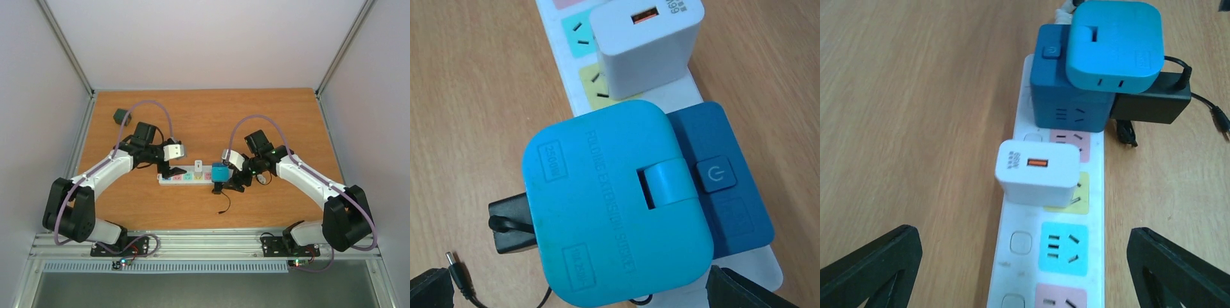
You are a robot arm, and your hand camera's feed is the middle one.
left or right for the black adapter located at x=509, y=222

Left

left or right for the light blue square socket located at x=616, y=204

Right

The black adapter located at x=509, y=222 — how far ahead of the fingertips along the approach axis?

3.5 centimeters

Robot, how far forward along the tool axis is the light blue square socket located at x=616, y=204 from your fingertips?

1.4 centimeters

wrist cam says up or down from the tool axis for the light blue square socket located at x=616, y=204?

Up

